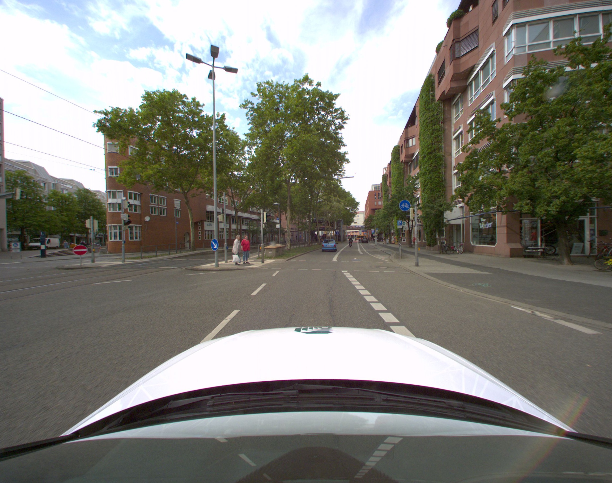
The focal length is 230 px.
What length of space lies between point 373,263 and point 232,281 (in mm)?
8750

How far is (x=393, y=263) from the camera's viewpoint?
1368 centimetres

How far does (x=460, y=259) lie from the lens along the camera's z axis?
1515cm

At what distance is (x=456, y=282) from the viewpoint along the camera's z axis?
25.5ft

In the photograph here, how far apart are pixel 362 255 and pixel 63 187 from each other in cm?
8284

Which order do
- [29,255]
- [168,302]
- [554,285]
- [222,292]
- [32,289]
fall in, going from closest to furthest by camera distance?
1. [168,302]
2. [222,292]
3. [554,285]
4. [32,289]
5. [29,255]

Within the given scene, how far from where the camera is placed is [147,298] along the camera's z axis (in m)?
5.98

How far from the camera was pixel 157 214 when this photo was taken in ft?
125

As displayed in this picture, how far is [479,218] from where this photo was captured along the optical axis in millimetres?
20177

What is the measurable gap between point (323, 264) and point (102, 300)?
9555 millimetres

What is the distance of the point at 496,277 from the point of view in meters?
8.70

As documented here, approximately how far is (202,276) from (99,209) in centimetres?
7108

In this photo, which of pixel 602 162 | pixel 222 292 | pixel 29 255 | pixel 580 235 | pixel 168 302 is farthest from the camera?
pixel 29 255

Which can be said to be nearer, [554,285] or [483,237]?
[554,285]

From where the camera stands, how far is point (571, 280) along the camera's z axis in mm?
8011

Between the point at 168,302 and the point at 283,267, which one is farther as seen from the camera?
the point at 283,267

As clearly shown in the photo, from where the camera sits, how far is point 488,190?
12262 mm

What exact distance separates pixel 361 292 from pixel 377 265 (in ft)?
22.6

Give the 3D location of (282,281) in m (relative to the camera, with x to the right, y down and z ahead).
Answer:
(-1.01, 1.47, 8.26)

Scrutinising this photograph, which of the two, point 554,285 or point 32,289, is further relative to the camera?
point 32,289

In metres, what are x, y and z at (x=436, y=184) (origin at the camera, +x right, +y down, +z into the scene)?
(13.07, -5.74, 23.78)

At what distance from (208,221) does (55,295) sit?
156 feet

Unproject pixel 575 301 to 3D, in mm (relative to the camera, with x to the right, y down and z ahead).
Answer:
(6110, 1407, 5272)
